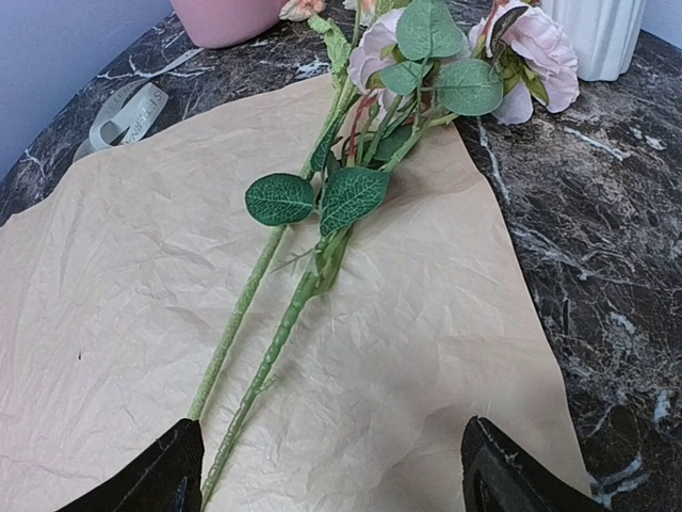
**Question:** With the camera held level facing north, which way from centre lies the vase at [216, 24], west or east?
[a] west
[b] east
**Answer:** a

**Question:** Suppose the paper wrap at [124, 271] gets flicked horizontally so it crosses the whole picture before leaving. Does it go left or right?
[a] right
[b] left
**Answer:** a

